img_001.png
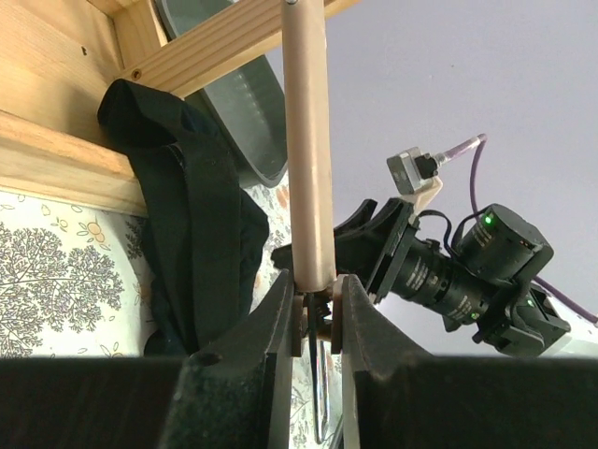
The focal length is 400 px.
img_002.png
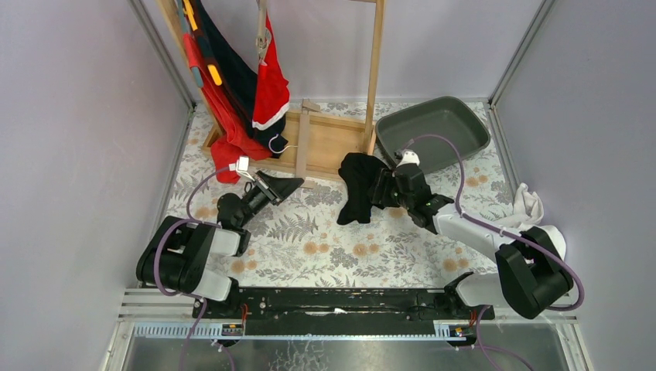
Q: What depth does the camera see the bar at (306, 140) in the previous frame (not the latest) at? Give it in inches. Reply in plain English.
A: I'd estimate 4.9 inches.
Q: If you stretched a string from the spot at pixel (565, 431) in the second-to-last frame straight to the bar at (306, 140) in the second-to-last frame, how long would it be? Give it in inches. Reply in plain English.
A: Looks like 4.2 inches.
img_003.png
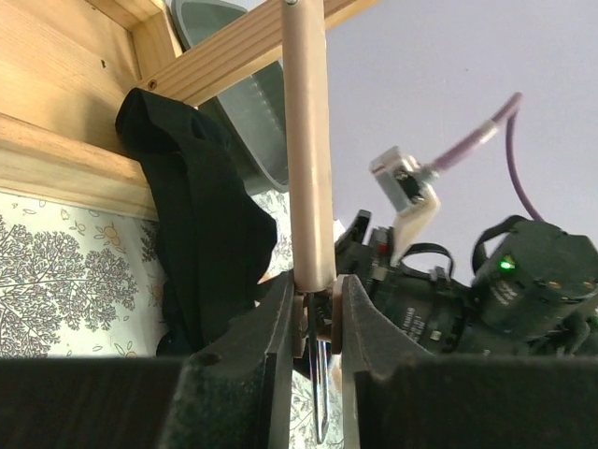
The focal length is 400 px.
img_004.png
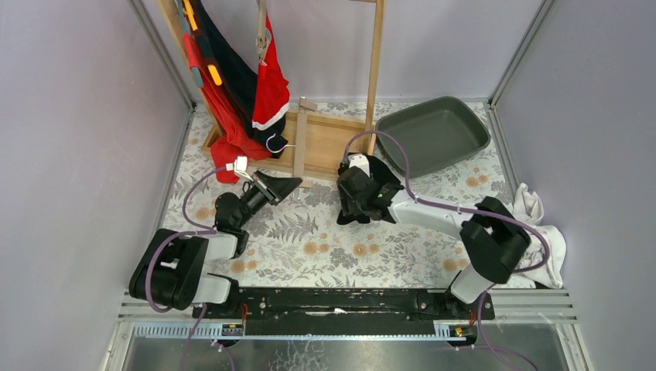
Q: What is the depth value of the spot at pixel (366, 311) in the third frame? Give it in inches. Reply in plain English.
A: 4.0 inches.
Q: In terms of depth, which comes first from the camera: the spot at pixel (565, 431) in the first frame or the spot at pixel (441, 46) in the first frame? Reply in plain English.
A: the spot at pixel (565, 431) in the first frame
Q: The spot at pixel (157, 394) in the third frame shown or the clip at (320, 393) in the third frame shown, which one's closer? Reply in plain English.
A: The spot at pixel (157, 394) in the third frame shown is the nearer one.
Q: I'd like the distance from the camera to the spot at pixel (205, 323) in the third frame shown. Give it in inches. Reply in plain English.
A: Somewhere near 12.7 inches.
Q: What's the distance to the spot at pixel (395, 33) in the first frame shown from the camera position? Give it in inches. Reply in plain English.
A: Approximately 32.0 inches.
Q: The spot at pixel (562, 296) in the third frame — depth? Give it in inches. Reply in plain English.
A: 8.1 inches, roughly.
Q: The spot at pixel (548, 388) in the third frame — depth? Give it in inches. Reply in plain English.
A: 1.2 inches.
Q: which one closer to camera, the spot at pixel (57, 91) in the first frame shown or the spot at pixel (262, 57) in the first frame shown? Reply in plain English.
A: It's the spot at pixel (57, 91) in the first frame shown.
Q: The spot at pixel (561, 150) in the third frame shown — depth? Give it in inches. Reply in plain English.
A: The depth is 29.0 inches.
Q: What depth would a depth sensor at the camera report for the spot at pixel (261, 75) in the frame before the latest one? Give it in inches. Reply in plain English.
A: About 29.6 inches from the camera.
